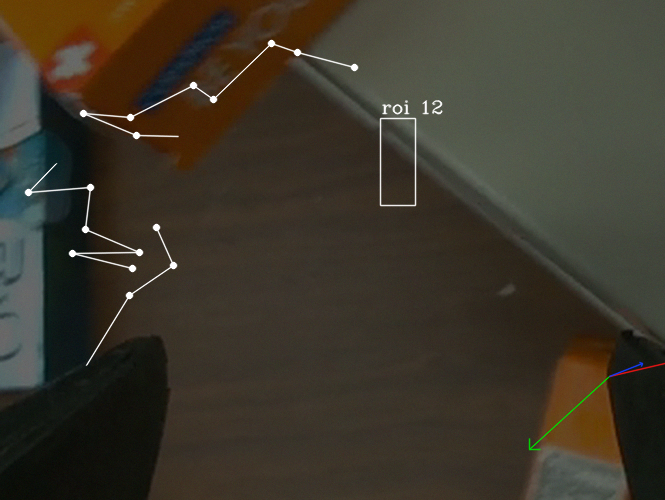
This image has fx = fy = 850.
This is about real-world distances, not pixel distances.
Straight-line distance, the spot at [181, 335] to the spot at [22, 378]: 7.9 centimetres.
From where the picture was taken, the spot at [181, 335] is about 44.1 centimetres away.
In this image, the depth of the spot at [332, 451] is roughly 39.8 centimetres.
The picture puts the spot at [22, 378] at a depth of 42.7 centimetres.
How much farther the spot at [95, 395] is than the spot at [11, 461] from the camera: 2.4 centimetres.
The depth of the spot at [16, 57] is 46.0 centimetres.
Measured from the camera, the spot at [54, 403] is 11.1 centimetres away.
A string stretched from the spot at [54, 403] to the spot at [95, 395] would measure 0.7 centimetres.
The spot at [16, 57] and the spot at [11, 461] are 41.0 centimetres apart.
